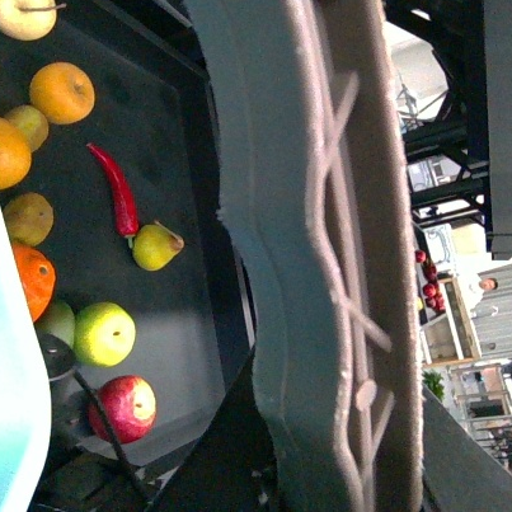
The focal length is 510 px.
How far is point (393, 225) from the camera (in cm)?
6.4
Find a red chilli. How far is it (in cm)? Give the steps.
Position in the image: (116, 191)
Opposite edges: (102, 147), (133, 235)
Size in pixels = √((133 - 102)² + (235 - 147)²) = 93 px
Actual size ≈ 14.2 cm
Depth = focal length · actual size / size in pixels = 510 · 14.2 / 93 = 77.9 cm
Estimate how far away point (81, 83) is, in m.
0.674
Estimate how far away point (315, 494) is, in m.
0.062
